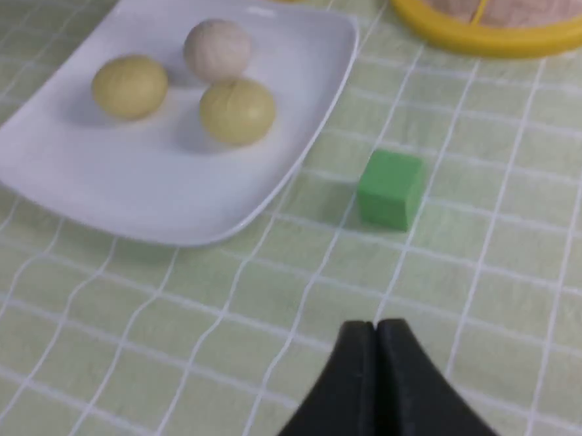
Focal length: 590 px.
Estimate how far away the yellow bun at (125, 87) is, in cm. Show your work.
Real size ≈ 5.6 cm
Opposite edges: (92, 87), (167, 87)
Apparent size = 167 - 92 = 75 px
Distance = focal length × real size / apparent size = 590 × 5.6 / 75 = 44.1 cm
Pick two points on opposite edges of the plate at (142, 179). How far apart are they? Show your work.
Real size ≈ 24.8 cm
Opposite edges: (81, 222), (286, 4)
Apparent size = √((286 - 81)² + (222 - 4)²) = 299 px
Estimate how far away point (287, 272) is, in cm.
39.1
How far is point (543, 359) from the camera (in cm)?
33.9
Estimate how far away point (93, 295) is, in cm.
39.8
